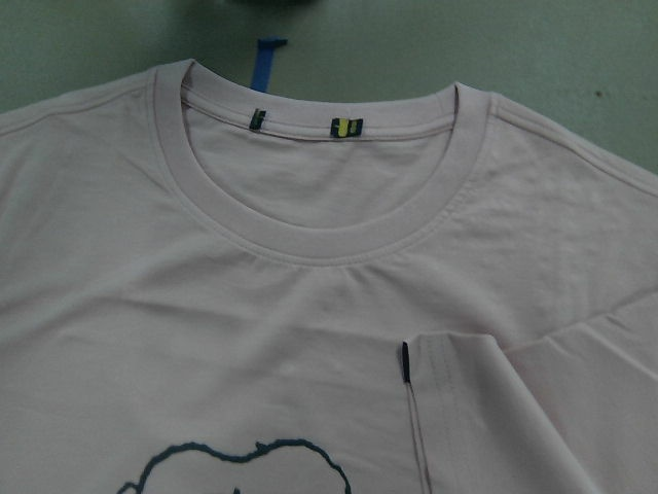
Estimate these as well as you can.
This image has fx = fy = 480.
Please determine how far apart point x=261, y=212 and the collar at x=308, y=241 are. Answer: 1.2 inches
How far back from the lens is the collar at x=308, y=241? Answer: 9.8 inches
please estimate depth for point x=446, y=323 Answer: 9.1 inches
